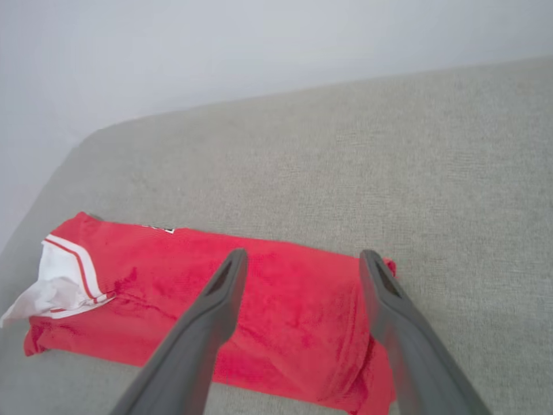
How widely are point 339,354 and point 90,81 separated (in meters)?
0.894

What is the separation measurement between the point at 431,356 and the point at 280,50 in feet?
1.982

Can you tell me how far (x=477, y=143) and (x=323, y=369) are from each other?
24.5 cm

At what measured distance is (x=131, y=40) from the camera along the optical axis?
0.634 m

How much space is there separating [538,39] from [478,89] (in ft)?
0.869

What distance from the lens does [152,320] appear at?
0.278 meters

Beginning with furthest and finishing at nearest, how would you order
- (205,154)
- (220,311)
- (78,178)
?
(78,178) → (205,154) → (220,311)

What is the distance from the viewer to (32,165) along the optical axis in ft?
3.083

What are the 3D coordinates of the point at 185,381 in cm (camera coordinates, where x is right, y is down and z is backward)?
(-1.9, 3.7, -6.2)

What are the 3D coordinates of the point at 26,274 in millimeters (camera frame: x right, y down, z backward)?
(-370, 99, -441)

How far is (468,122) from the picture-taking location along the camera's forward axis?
276 mm

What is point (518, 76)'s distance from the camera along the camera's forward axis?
292 mm

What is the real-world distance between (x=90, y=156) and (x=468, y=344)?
67.7 centimetres

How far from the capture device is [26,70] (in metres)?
0.800

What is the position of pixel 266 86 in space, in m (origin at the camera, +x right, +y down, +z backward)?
(-0.020, -0.272, -0.639)

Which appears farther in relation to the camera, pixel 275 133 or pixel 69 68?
pixel 69 68

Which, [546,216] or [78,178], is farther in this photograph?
[78,178]

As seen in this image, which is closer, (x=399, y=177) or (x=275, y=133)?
(x=399, y=177)

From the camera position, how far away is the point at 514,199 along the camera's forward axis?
21.8cm

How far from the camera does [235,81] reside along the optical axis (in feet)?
2.146

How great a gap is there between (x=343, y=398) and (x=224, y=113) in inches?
16.19

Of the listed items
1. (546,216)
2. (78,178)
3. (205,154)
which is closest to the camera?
(546,216)

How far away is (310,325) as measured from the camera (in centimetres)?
21.6
